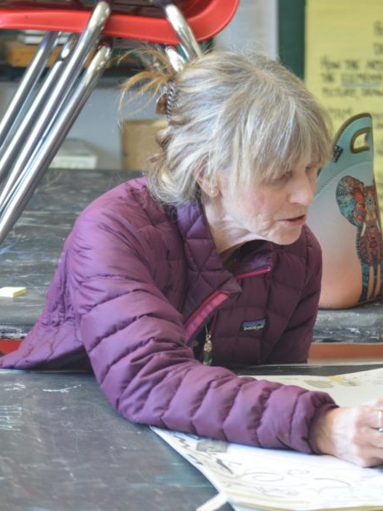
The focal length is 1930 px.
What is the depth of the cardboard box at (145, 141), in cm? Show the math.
Opposite edges: (143, 119), (143, 170)
Actual span: about 11.7 cm
Apparent span = 170 - 119 = 51 px
Depth = focal length * actual span / apparent span = 1930 * 11.7 / 51 = 442.8 cm
